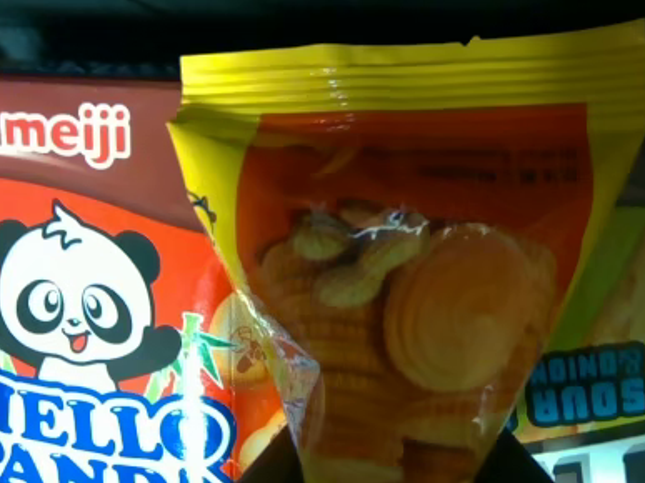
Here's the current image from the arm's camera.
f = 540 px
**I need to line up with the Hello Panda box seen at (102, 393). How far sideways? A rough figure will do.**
Left by 5cm.

